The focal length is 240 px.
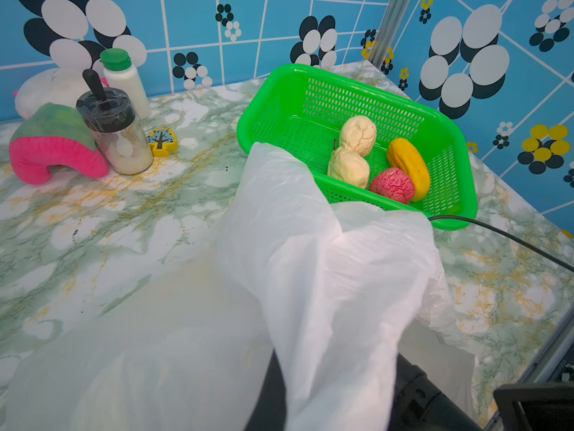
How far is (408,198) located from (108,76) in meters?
0.532

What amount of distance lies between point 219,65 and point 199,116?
0.153 meters

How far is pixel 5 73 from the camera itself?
15.50 inches

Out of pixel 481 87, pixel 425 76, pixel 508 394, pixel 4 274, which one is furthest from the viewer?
pixel 425 76

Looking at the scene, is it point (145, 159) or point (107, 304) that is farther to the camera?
point (145, 159)

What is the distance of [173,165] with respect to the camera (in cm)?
42.3

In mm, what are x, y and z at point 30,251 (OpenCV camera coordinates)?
(-337, 43, 320)

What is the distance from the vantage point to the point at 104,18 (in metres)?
0.400

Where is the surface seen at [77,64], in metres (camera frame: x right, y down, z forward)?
(-0.385, -0.259, 0.429)

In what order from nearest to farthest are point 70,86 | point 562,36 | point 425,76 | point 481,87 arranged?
point 70,86, point 562,36, point 481,87, point 425,76

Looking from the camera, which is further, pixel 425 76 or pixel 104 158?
pixel 425 76

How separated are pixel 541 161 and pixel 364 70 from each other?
1.561 feet

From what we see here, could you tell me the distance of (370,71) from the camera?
703 millimetres

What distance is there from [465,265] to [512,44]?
1.520 feet

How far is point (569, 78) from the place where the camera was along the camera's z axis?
446 mm

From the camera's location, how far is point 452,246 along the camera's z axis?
1.418 ft

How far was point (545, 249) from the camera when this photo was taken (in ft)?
1.518

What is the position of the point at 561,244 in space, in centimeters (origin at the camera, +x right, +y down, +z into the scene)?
(54.2, 5.3, 47.7)

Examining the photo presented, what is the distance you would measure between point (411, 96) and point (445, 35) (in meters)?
0.161

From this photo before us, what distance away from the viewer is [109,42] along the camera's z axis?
16.85 inches

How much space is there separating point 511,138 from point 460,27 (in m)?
0.278

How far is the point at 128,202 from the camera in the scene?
0.376m

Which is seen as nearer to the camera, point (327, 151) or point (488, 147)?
point (327, 151)
